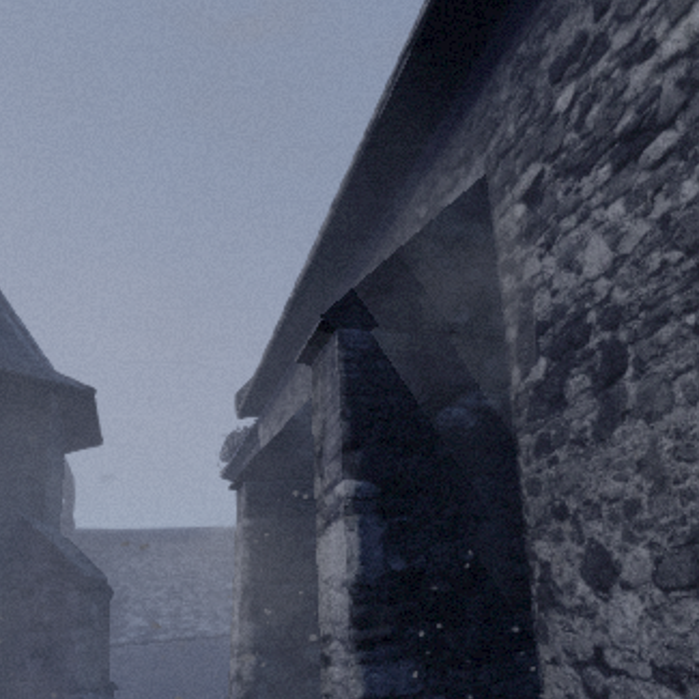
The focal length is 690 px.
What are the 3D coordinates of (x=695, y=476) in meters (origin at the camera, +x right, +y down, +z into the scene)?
(1.43, 0.52, 2.63)

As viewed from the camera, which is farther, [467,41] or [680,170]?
[467,41]

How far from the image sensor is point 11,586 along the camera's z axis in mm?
11056

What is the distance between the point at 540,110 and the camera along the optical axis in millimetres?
4090

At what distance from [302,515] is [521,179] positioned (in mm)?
4943

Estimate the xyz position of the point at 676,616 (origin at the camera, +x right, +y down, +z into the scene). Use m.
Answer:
(1.38, 1.13, 2.65)

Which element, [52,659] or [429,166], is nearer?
[429,166]

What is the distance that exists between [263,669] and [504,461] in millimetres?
4580

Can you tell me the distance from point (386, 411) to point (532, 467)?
91 cm

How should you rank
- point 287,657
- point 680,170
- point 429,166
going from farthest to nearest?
point 287,657 > point 429,166 > point 680,170

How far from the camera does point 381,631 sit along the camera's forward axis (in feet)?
11.3

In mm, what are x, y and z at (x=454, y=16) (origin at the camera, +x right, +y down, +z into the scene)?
(721, -2138, 4662)

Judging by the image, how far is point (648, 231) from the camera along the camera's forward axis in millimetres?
3070

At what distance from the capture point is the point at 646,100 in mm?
3176

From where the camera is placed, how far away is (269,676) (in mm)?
7167

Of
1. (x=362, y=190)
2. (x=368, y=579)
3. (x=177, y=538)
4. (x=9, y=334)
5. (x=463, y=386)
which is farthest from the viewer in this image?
(x=177, y=538)

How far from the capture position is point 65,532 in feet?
130

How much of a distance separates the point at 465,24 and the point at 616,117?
176 cm

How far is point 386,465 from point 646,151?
205 cm

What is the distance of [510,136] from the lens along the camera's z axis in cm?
442

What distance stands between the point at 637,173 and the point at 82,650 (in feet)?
35.1

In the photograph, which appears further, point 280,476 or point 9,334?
point 9,334

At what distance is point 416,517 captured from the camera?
3.72m
